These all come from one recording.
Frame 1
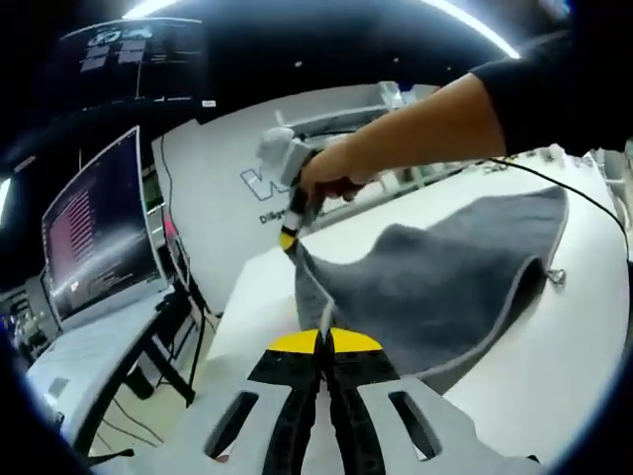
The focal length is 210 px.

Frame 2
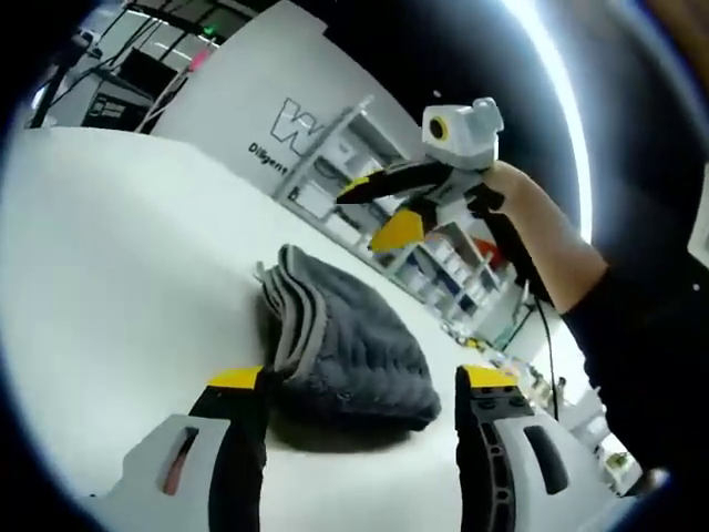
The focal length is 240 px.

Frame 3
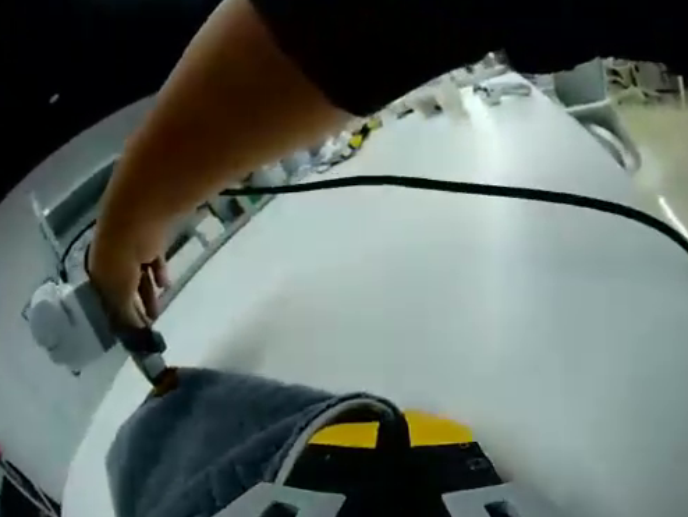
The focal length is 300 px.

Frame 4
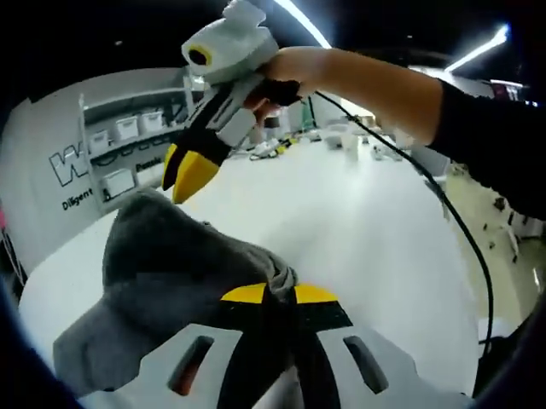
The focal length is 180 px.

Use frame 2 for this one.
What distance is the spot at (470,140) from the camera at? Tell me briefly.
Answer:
The depth is 0.19 m.
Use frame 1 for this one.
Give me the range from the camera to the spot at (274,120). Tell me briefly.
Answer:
Roughly 2.58 m.
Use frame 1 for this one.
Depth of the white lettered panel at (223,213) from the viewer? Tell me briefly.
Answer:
That's 2.42 m.
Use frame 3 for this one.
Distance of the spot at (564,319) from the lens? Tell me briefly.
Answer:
Roughly 0.11 m from the viewpoint.
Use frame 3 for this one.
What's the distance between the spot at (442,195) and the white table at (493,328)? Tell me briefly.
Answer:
They're about 0.20 m apart.
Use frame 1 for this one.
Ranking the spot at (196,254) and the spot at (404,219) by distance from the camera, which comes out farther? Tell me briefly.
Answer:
the spot at (196,254)
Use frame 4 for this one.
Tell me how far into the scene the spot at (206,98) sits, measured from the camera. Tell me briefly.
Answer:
It's roughly 0.16 m from the lens.
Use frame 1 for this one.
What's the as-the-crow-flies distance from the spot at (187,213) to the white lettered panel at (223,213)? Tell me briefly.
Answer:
I get 0.47 m.
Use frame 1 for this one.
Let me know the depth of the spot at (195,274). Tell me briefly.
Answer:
Roughly 2.24 m.
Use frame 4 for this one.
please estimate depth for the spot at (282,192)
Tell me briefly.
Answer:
Estimated at 0.43 m.
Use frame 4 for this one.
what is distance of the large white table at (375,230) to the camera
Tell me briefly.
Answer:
Around 0.23 m.
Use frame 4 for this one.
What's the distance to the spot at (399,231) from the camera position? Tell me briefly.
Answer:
Looks like 0.21 m.
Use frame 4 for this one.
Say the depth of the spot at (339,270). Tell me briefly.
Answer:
Maybe 0.18 m.
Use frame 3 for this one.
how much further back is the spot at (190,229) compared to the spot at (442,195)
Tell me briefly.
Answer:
Approximately 2.37 m.
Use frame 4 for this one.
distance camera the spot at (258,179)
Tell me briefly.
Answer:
I'd say 0.59 m.
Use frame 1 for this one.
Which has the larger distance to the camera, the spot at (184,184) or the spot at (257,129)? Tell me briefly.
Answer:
The spot at (257,129) is deeper.
